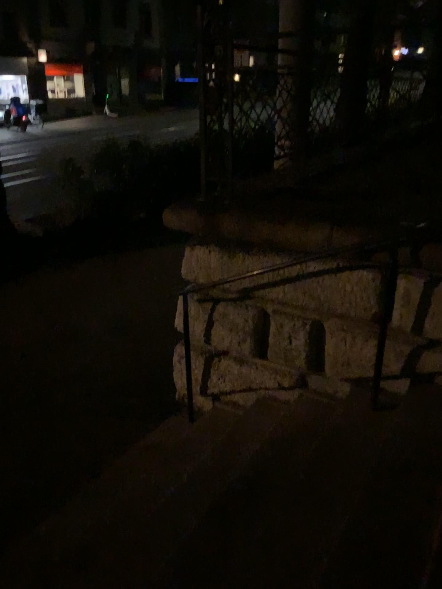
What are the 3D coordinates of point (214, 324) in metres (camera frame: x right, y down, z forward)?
(-0.04, 0.26, 3.49)

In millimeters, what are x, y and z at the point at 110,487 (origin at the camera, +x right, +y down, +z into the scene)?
(-669, 1220, 2984)

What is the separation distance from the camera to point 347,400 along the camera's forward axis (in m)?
3.02

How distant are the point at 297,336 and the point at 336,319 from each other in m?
0.30

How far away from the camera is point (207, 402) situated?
12.3 feet

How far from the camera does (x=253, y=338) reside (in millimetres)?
3371

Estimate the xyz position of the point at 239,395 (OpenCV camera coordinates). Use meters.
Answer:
(0.14, 0.78, 3.56)

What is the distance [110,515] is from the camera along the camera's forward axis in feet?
8.81

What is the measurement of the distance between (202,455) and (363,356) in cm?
115

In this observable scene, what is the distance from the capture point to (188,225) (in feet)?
10.8

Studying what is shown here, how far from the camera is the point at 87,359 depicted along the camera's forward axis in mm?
4461

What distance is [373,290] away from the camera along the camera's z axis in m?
2.82

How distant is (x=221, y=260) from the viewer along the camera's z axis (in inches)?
131

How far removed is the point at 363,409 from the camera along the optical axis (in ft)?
9.43
